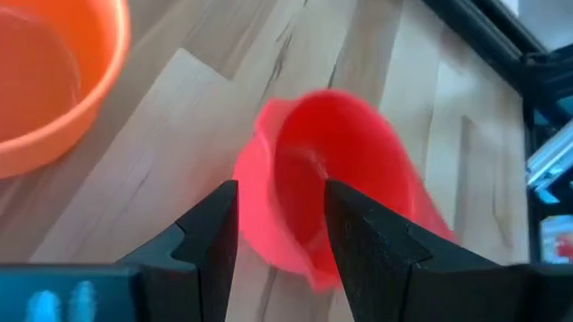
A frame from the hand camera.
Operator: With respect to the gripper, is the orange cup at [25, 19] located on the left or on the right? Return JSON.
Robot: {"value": "left"}
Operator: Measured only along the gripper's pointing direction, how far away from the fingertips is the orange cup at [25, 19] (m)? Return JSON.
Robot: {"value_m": 0.048}
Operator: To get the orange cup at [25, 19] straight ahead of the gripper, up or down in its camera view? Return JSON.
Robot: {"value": "up"}
